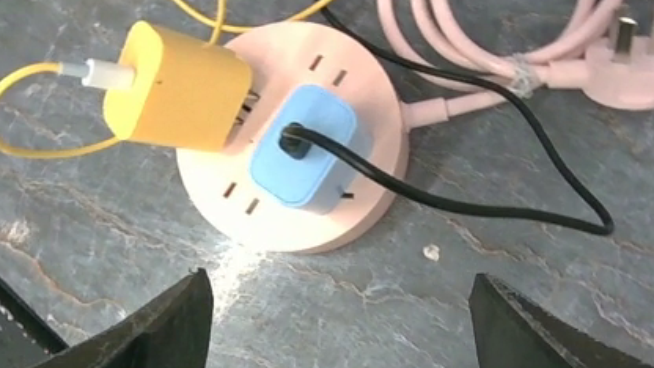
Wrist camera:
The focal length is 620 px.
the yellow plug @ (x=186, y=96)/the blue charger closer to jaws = The blue charger.
